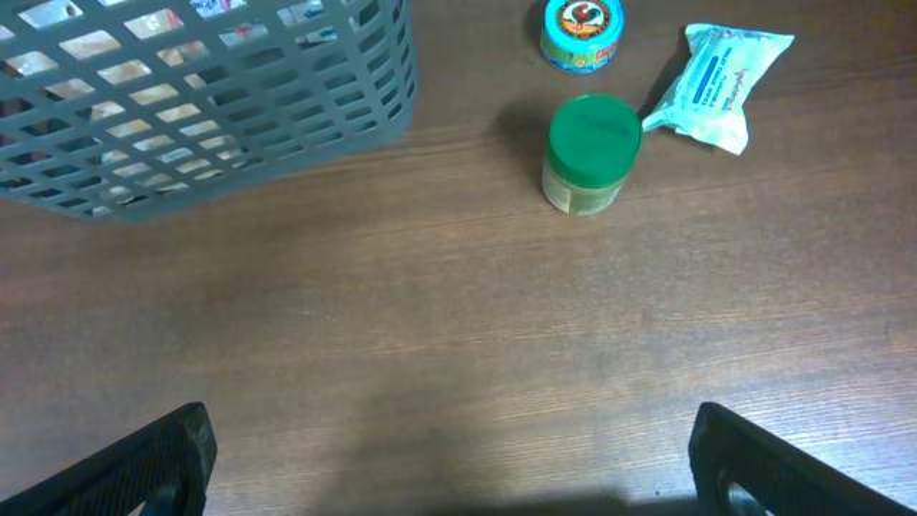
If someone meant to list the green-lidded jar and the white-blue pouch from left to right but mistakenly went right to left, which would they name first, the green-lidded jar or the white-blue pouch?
the white-blue pouch
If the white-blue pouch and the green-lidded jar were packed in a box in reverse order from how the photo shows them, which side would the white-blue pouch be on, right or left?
left
